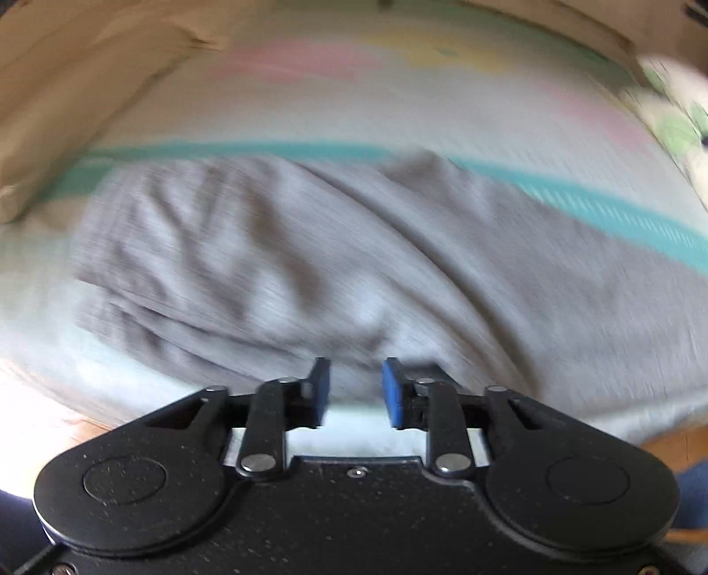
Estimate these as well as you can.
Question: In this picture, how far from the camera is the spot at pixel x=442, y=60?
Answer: 51.6cm

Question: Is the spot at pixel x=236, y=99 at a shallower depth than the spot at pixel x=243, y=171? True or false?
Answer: False

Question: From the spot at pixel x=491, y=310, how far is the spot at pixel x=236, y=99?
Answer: 42.0cm

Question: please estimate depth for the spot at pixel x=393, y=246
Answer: 24.3cm

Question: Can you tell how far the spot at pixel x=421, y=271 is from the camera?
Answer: 23.3cm

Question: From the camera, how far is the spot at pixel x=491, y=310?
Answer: 22.9cm

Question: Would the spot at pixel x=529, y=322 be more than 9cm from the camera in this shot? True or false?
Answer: True

